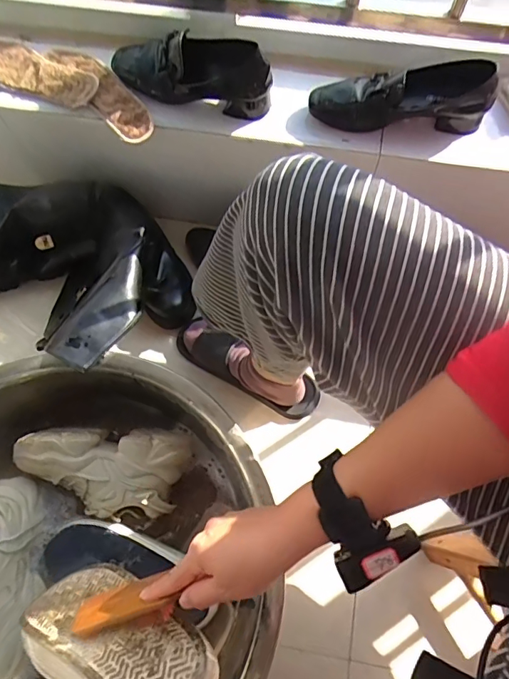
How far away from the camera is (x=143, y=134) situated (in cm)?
71.9

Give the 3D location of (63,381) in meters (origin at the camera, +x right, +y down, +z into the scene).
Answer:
(-0.315, 0.069, 0.768)

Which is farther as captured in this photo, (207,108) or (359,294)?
(207,108)

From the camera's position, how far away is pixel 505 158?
27.31 inches

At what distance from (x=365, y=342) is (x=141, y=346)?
1.934 feet

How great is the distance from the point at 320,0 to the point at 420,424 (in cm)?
54.6

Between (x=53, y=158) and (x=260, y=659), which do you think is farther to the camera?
(x=53, y=158)

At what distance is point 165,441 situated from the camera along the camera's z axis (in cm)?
67.9

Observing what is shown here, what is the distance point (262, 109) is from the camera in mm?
723

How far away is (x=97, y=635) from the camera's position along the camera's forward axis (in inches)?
17.09

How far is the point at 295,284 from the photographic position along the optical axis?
360mm

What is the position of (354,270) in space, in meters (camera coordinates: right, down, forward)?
(0.073, -0.050, 0.338)

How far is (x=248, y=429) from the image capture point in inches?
32.22

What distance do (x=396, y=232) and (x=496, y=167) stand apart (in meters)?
0.480

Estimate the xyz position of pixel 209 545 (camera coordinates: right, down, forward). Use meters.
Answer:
(-0.037, 0.173, 0.389)

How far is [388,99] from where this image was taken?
0.668m

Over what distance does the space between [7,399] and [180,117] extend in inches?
20.66

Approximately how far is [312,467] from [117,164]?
0.628 meters

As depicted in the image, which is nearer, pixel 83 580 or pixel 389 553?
pixel 389 553

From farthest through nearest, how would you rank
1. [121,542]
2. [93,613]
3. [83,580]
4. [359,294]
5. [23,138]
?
[23,138], [121,542], [83,580], [93,613], [359,294]

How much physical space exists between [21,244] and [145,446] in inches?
17.08

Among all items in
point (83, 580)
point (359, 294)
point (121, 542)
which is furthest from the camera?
point (121, 542)

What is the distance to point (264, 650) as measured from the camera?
1.769 ft
